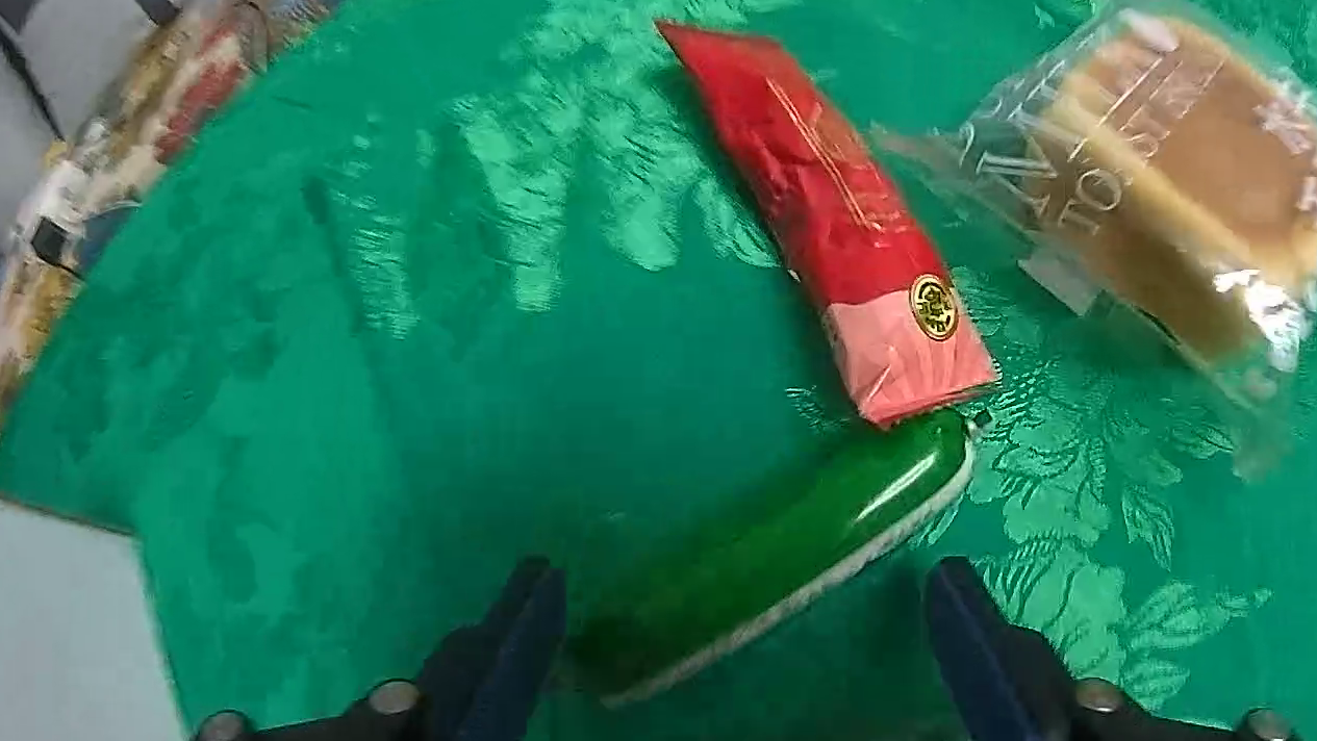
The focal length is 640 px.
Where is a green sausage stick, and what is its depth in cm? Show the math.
Location: (822, 524)
Opposite edges: (745, 504), (808, 605)
Apparent size = √((808 − 745)² + (605 − 504)²) = 119 px
Physical size ≈ 2.4 cm
Depth = focal length × physical size / apparent size = 640 × 2.4 / 119 = 12.9 cm
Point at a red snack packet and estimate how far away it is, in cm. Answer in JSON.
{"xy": [909, 350], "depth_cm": 12.7}
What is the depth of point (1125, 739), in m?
0.06
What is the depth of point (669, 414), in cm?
15.3
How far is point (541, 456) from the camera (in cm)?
15.5
